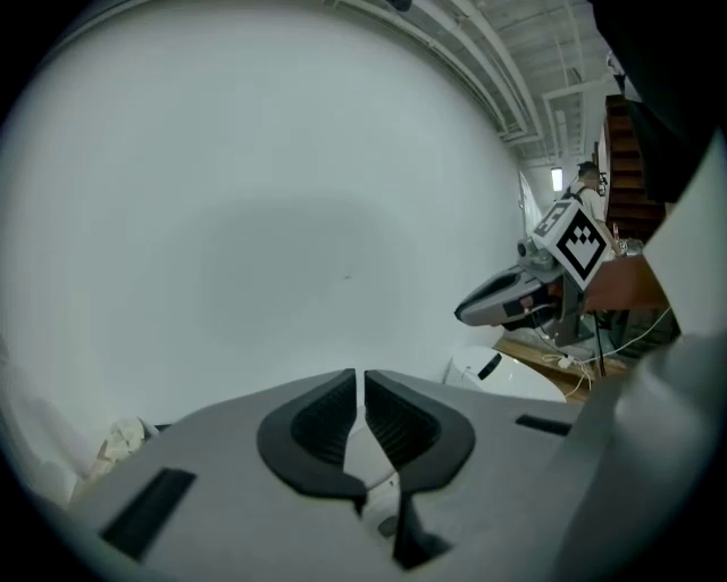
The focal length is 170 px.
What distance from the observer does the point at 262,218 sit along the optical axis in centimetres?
35.8

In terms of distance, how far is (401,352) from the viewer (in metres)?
0.65

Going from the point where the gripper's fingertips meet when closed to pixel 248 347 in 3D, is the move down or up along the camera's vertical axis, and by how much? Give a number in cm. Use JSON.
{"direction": "down", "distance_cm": 8.8}

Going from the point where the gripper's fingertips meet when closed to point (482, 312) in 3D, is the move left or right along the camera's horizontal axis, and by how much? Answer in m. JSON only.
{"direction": "right", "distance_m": 0.125}

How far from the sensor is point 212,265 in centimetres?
31.1

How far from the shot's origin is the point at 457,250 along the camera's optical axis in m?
0.80

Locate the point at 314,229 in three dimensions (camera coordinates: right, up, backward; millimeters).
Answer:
(-123, 160, -427)

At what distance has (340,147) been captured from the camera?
16.97 inches

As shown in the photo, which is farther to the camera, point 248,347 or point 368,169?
point 368,169

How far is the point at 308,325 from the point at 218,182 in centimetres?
42.4

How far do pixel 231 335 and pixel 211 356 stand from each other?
0.245 ft

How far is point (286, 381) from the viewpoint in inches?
16.72

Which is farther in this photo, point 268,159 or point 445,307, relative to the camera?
point 445,307

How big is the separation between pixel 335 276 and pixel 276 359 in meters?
0.28

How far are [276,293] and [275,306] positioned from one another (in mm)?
31

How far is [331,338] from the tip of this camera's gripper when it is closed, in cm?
39.6

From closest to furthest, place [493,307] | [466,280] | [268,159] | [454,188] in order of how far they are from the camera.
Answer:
1. [493,307]
2. [268,159]
3. [454,188]
4. [466,280]

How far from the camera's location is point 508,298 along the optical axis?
5.67 inches

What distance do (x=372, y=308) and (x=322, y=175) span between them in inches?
16.74

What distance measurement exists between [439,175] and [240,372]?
1.06 metres

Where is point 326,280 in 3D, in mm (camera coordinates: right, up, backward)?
(-94, 27, -460)

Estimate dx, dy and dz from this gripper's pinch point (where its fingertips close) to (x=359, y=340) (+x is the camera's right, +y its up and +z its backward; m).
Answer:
(-0.013, -0.109, -0.428)

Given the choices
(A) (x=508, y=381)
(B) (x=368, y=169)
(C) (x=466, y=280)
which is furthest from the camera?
(C) (x=466, y=280)

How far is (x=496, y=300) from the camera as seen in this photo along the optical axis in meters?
0.15

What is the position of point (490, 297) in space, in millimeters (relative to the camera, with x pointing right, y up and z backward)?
(142, -8, -163)

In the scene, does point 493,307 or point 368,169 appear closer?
point 493,307

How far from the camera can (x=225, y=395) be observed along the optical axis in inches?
13.25
